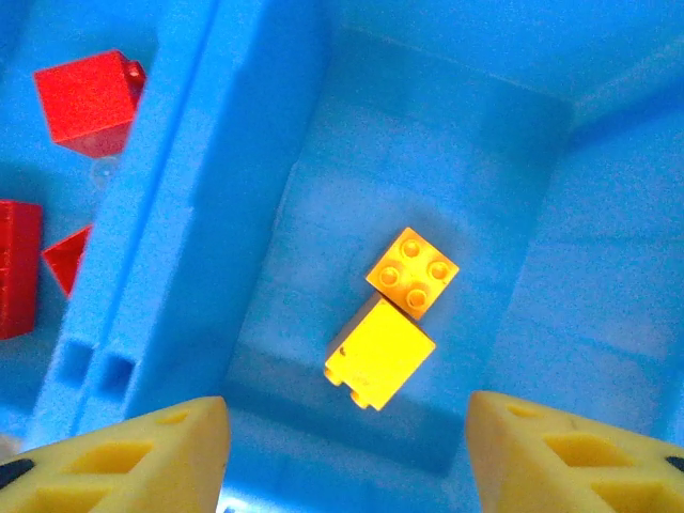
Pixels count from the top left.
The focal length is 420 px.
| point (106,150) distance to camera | 202mm |
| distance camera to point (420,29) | 195mm |
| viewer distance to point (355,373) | 180mm |
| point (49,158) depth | 210mm |
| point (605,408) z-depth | 132mm |
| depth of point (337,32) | 206mm |
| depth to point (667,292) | 124mm |
